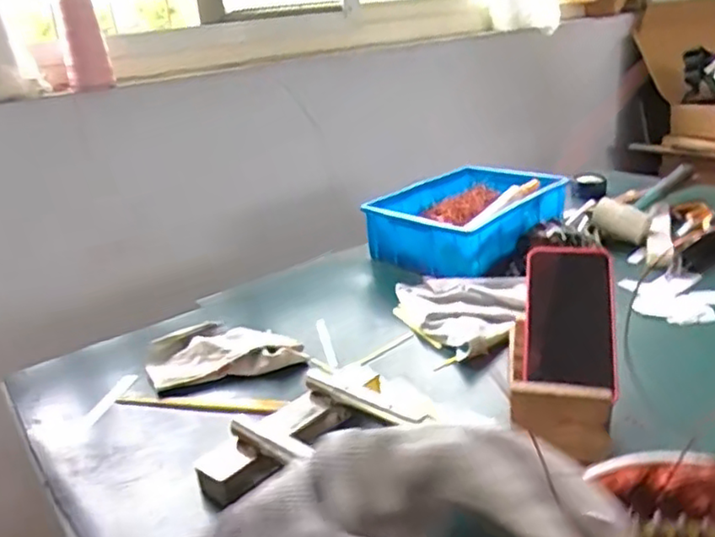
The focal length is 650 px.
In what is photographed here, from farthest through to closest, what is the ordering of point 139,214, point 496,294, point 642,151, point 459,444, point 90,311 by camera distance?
point 642,151 → point 139,214 → point 90,311 → point 496,294 → point 459,444

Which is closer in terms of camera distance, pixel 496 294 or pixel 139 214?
pixel 496 294

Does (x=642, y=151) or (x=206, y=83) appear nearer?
(x=206, y=83)

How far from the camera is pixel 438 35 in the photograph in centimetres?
160.6

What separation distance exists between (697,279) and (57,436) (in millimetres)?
771

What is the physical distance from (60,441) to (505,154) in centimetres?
158.6

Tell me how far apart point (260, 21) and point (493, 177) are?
61.5 centimetres

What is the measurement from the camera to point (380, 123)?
67.19 inches

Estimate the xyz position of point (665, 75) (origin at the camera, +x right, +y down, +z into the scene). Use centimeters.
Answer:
(92.3, -57.8, 198.1)

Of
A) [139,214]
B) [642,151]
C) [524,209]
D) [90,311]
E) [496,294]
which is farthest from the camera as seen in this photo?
[642,151]

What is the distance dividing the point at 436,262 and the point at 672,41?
4.898 ft

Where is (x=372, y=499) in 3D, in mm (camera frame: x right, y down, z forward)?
(4, 64, 180)

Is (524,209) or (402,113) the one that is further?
(402,113)

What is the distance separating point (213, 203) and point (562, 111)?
3.428 feet

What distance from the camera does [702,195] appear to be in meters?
1.11

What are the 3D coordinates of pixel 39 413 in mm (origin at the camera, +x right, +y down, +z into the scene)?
(-335, 152, 674)

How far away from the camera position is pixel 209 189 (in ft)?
5.15

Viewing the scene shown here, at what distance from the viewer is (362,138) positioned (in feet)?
5.63

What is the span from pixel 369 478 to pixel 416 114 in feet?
5.34

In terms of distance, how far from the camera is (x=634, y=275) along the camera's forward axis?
91.1 cm

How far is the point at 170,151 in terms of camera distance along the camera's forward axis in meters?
1.38

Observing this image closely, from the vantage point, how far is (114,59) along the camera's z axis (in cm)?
106.9

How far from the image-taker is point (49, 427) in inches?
25.40
